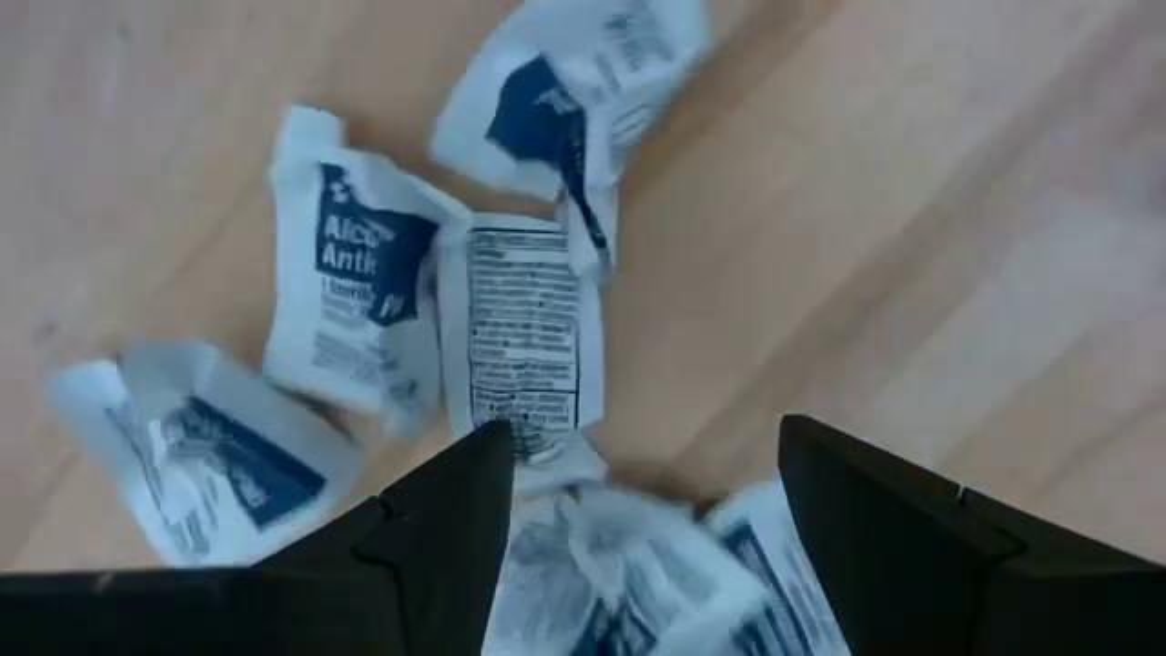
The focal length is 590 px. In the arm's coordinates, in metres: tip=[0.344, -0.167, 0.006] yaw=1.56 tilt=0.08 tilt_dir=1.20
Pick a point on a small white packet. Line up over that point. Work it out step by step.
Small white packet: at (580, 66)
Spot straight below the gripper: (638, 422)
Offset right in the image ~ -0.011 m
Offset up in the image ~ 0.063 m
Image right, in the arm's axes = (cos(yaw), sin(yaw)) = (cos(1.56), sin(1.56)) = (0.011, 1.000)
Image up, in the arm's axes = (-sin(yaw), cos(yaw)) = (-1.000, 0.011)
Move = offset right * image right + offset up * image up = -0.011 * (0.011, 1.000) + 0.063 * (-1.000, 0.011) = (-0.063, -0.010) m
Target = tip + move = (0.344, -0.167) + (-0.063, -0.010) = (0.281, -0.177) m
Length of the move = sqrt((-0.063)**2 + (-0.010)**2) = 0.064 m
Lined up before moving (within 0.02 m)? 0.064 >= 0.02, so no
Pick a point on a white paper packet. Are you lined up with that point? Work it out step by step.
White paper packet: at (232, 467)
Spot straight below the gripper: (638, 422)
Offset right in the image ~ -0.076 m
Offset up in the image ~ -0.004 m
Image right, in the arm's axes = (cos(yaw), sin(yaw)) = (cos(1.56), sin(1.56)) = (0.011, 1.000)
Image up, in the arm's axes = (-sin(yaw), cos(yaw)) = (-1.000, 0.011)
Move = offset right * image right + offset up * image up = -0.076 * (0.011, 1.000) + (-0.004) * (-1.000, 0.011) = (0.003, -0.076) m
Target = tip + move = (0.344, -0.167) + (0.003, -0.076) = (0.347, -0.243) m
Length of the move = sqrt(0.003**2 + (-0.076)**2) = 0.076 m
Lined up (within 0.02 m)? 0.076 >= 0.02, so no
